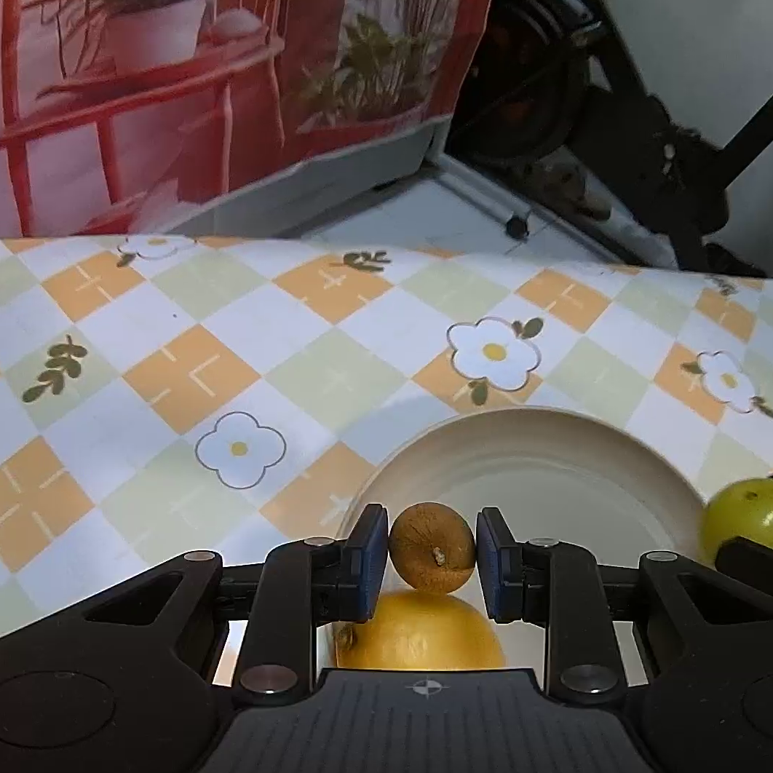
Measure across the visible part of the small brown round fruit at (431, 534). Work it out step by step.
Real size ≈ 2.6 cm
Endpoints: (431, 502), (431, 592)
Size in the image = 592 - 502 = 90 px
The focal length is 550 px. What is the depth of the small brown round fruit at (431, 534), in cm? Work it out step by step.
Distance = focal length * real size / size in the image = 550 * 2.6 / 90 = 15.9 cm
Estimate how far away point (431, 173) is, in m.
1.274
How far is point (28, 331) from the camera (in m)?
0.259
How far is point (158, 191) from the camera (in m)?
0.681
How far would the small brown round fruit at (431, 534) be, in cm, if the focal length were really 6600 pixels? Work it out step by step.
Distance = focal length * real size / size in the image = 6600 * 2.6 / 90 = 190.7 cm
